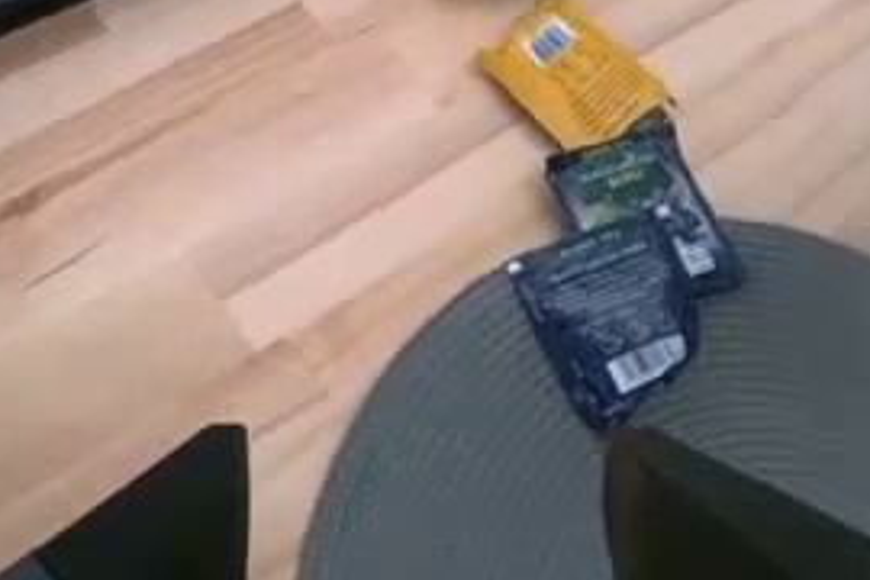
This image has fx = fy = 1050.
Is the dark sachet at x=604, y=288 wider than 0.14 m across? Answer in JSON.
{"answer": false}
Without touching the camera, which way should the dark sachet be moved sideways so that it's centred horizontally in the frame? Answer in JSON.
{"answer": "left"}
